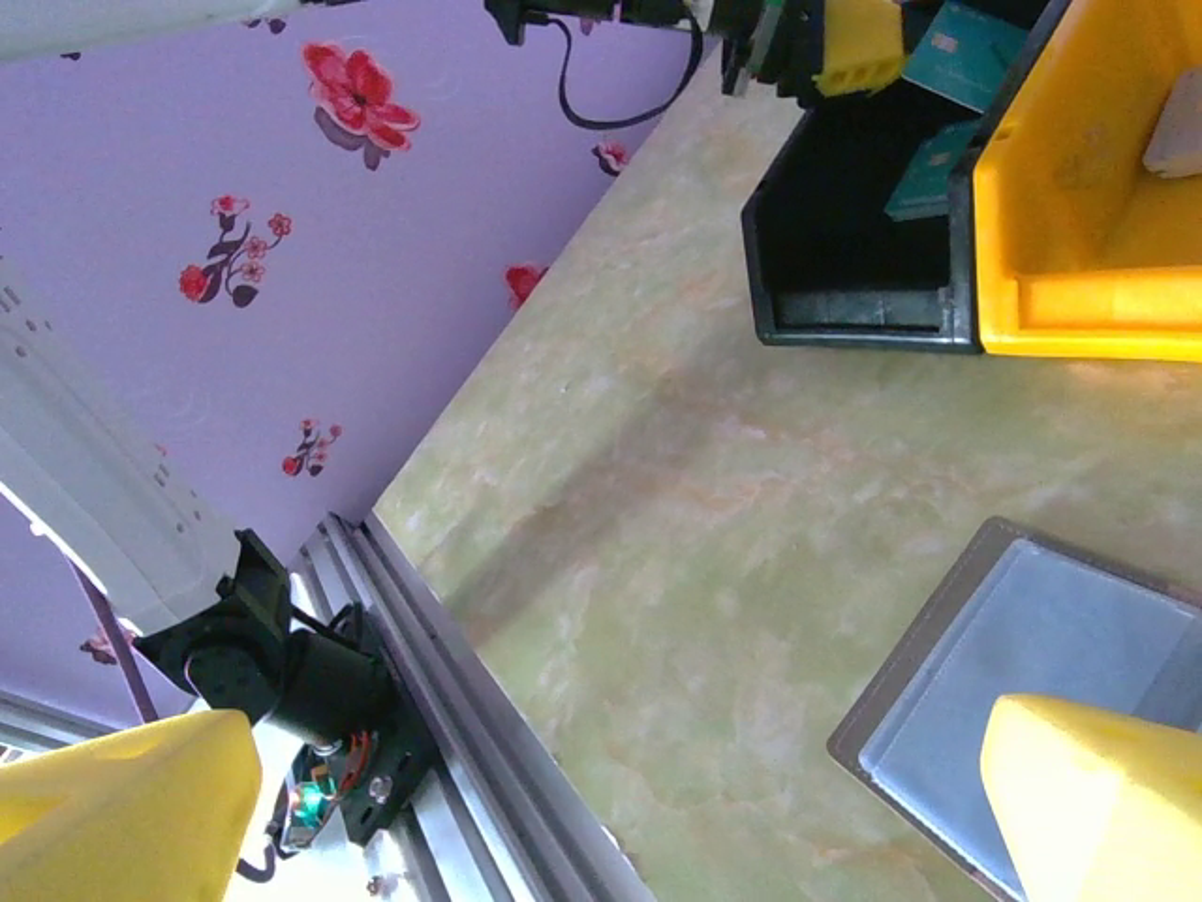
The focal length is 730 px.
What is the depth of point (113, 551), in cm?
36.3
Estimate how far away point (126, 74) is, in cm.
60.1
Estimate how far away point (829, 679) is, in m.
0.276
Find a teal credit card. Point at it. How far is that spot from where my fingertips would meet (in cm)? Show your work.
Where the fingertips would meet: pixel (619, 739), depth: about 9.3 cm
Teal credit card: pixel (921, 196), depth: about 37.9 cm
Forward = object depth - fingertip depth = 37.9 - 9.3 = 28.6 cm
Right of the fingertips: about 16.2 cm
Down from the fingertips: about -17.0 cm
Total distance = sqrt(forward^2 + right^2 + down^2) = sqrt(28.6^2 + 16.2^2 + (-17.0)^2) = 37.0 cm
